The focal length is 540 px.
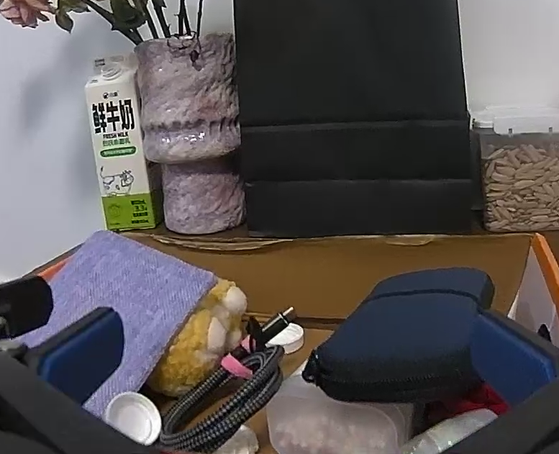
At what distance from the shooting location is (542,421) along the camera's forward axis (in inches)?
2.59

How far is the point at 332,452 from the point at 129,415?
0.107m

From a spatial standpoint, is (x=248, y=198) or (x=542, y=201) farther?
(x=248, y=198)

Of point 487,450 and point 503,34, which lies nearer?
point 487,450

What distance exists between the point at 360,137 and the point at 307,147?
0.060m

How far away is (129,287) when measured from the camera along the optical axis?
31.7cm

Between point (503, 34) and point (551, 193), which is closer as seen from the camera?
point (551, 193)

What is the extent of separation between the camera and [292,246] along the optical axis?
15.23 inches

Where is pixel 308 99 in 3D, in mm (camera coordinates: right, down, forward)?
(31, -137, 567)

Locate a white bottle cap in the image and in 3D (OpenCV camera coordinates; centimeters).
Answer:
(134,416), at (-7.6, 10.0, 26.3)

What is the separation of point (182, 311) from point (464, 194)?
345mm

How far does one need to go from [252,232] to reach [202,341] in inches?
13.07

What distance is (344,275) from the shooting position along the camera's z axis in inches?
14.97

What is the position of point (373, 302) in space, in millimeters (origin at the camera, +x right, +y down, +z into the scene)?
(47, 39, 268)

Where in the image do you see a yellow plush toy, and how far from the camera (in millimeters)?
[198,347], 302 millimeters

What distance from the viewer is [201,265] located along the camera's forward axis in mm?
417

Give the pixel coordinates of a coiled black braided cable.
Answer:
[227, 394]

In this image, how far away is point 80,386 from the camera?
0.108 metres

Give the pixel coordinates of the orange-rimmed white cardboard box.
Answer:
(551, 279)

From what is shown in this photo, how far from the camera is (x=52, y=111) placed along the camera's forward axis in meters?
0.827

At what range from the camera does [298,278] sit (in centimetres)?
39.2

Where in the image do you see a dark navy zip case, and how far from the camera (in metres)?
[414,329], 0.218 metres
